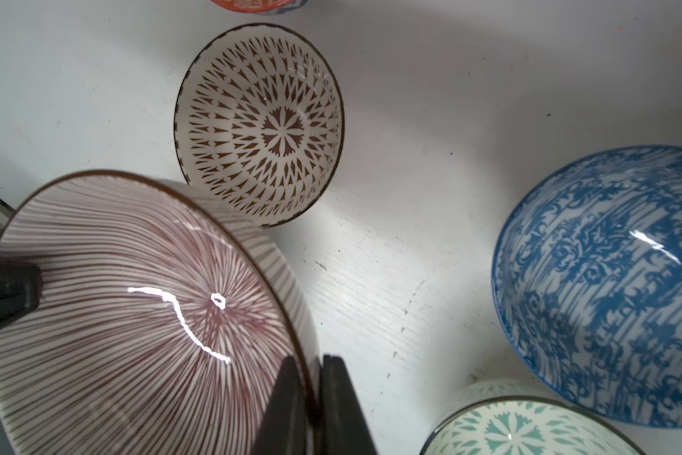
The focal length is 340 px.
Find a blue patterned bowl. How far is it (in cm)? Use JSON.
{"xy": [639, 274], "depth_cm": 18.4}
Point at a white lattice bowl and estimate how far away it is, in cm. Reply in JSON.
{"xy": [258, 128], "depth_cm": 24.7}
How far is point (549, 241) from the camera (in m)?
0.195
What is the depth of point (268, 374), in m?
0.120
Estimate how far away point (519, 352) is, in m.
0.163
